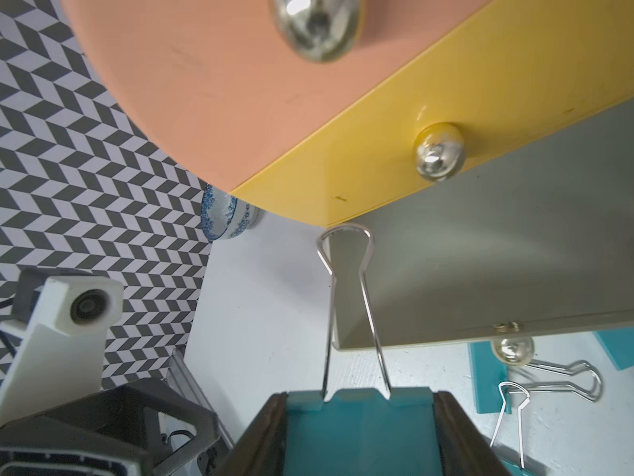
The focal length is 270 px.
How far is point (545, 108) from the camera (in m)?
0.101
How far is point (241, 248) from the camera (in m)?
0.447
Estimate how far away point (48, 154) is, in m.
0.393
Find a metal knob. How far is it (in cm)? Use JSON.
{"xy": [320, 25], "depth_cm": 5.6}
